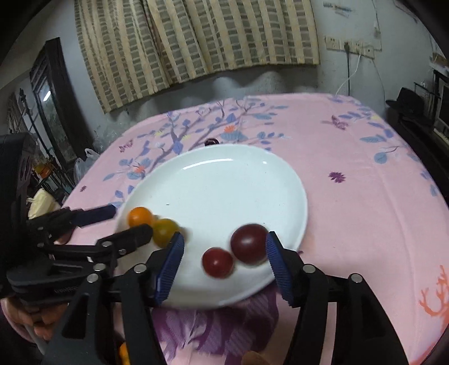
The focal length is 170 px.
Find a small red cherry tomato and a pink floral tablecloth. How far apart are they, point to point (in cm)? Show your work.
Small red cherry tomato: pixel (217, 262), depth ~ 14.8 cm
Pink floral tablecloth: pixel (351, 196), depth ~ 18.9 cm
Offset across the image ~ 18.6 cm
Depth offset = 18.9 - 14.8 = 4.1 cm
Distance = sqrt(offset across the image**2 + depth offset**2) = sqrt(18.6**2 + 4.1**2) = 19.0 cm
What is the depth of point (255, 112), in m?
0.421
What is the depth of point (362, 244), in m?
0.142
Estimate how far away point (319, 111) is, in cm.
37.5
